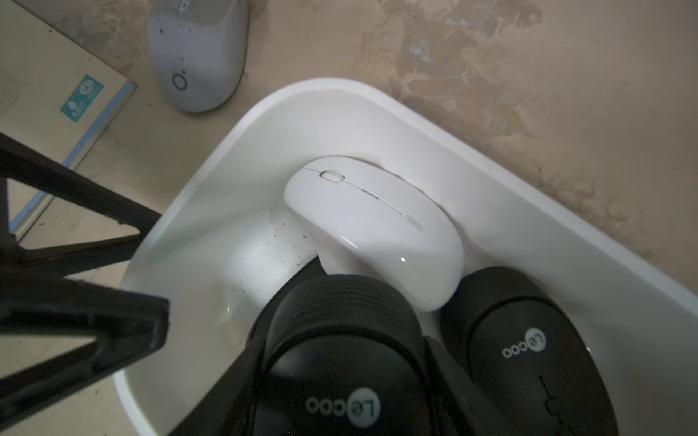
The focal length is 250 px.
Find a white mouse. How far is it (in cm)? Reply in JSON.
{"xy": [381, 232], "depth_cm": 13.2}
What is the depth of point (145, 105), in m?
0.213
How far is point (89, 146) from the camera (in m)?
0.210
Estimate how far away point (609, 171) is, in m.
0.156
